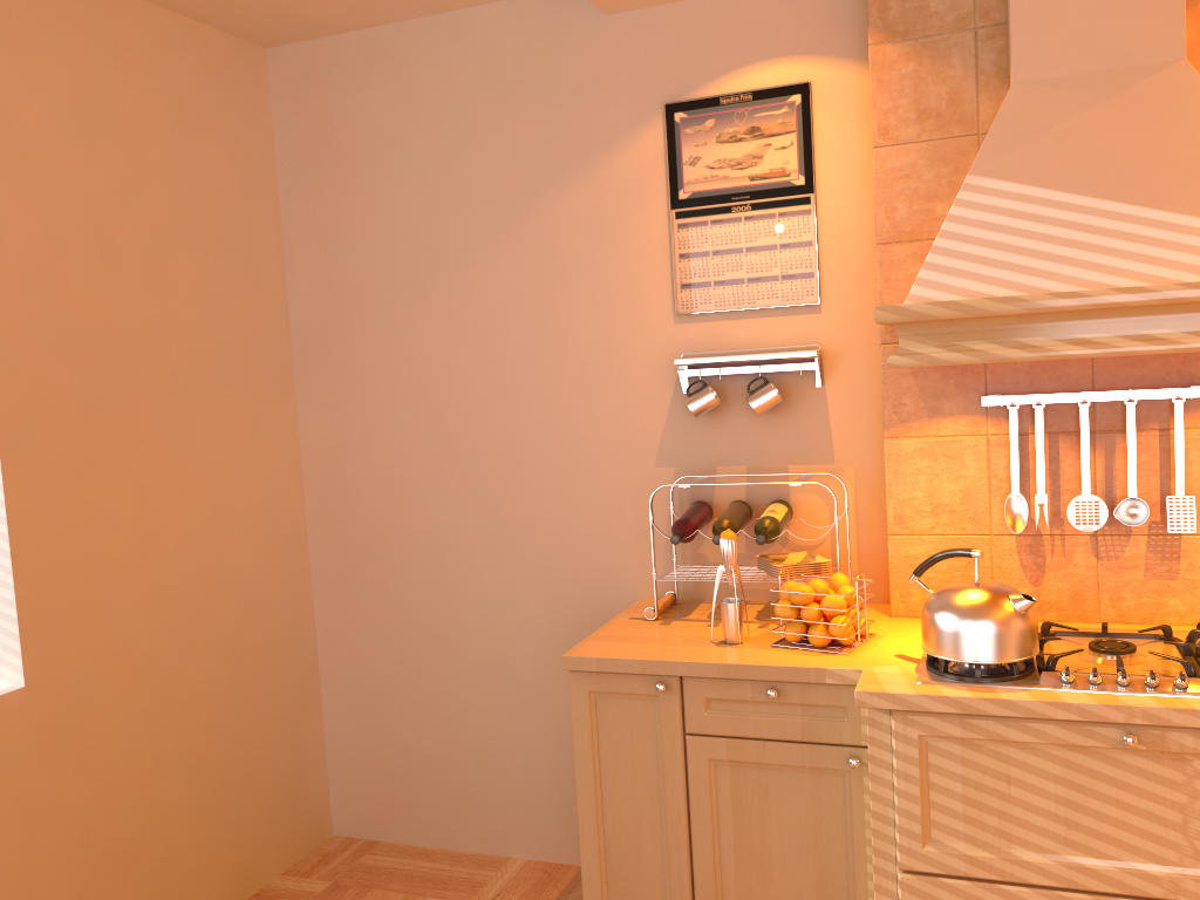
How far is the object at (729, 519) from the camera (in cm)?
287.0
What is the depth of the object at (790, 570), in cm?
281.5
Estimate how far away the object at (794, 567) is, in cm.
281.4
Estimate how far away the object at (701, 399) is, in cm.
297.1
